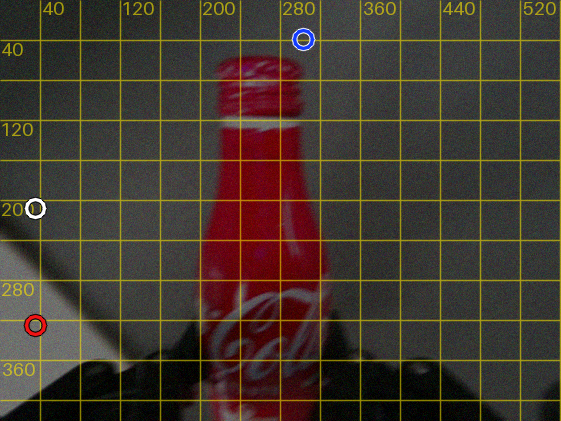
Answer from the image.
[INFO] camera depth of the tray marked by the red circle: 26.2 cm.
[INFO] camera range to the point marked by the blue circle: 22.7 cm.
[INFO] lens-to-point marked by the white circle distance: 24.9 cm.
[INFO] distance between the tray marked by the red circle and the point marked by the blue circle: 29.5 cm.
